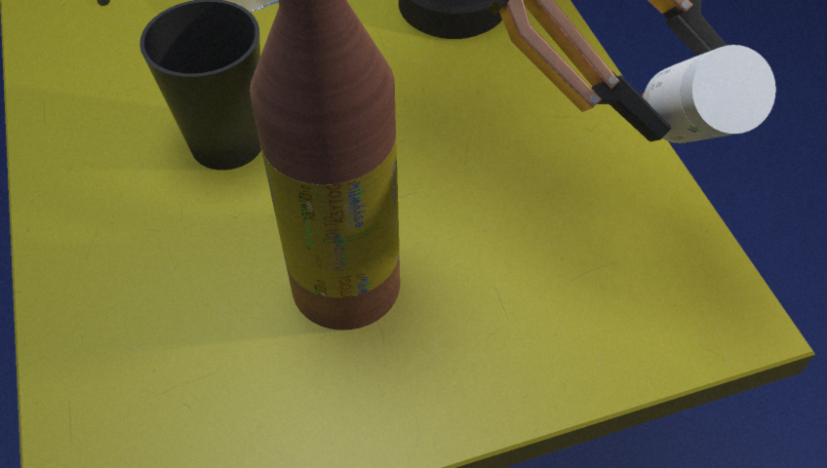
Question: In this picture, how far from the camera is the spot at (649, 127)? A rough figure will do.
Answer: Looks like 48 centimetres.

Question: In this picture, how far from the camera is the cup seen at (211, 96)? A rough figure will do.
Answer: Looks like 58 centimetres.

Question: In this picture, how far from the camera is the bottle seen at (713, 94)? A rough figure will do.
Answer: Looks like 44 centimetres.

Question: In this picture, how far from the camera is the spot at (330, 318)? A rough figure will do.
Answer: Looks like 56 centimetres.

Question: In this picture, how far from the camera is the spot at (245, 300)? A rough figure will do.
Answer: Looks like 59 centimetres.

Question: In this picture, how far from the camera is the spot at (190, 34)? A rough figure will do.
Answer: Looks like 63 centimetres.

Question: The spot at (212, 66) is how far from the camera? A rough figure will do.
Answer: About 65 centimetres from the camera.

